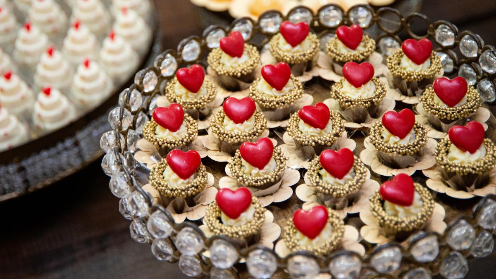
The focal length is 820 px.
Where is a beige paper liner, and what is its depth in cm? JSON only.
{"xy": [381, 235], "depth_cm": 47.7}
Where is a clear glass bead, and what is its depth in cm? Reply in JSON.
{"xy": [261, 264], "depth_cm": 44.3}
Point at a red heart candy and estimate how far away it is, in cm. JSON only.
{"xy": [467, 136], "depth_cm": 48.2}
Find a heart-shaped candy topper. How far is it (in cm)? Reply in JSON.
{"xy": [233, 201], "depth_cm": 46.7}
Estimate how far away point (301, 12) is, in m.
0.61
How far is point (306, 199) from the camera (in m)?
0.50
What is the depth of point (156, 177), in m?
0.50
